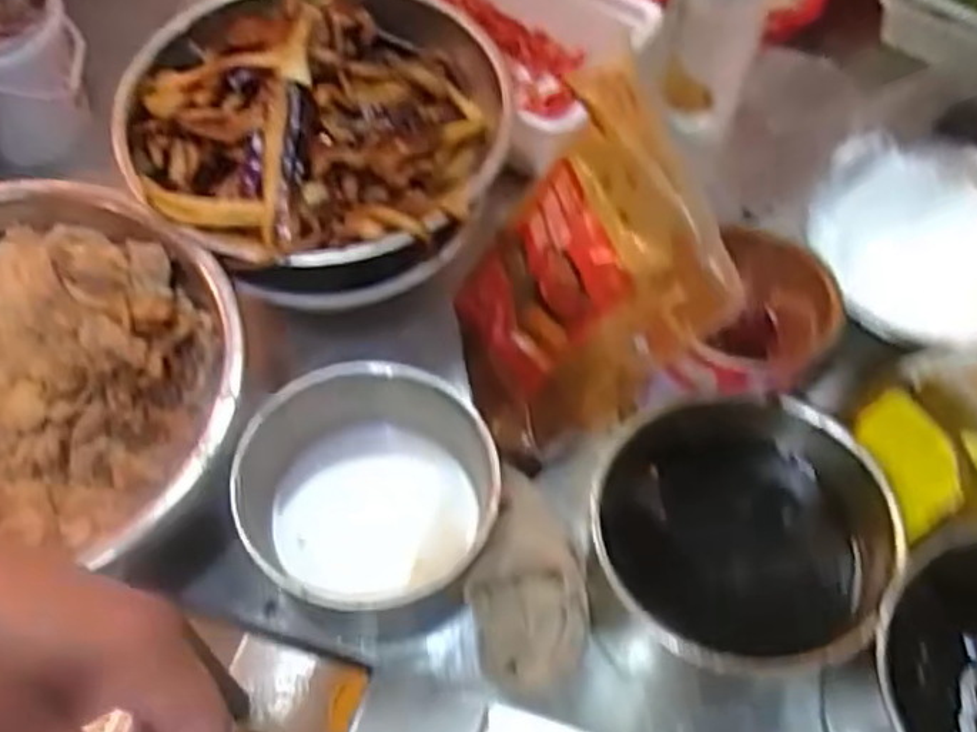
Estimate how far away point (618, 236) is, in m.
0.51
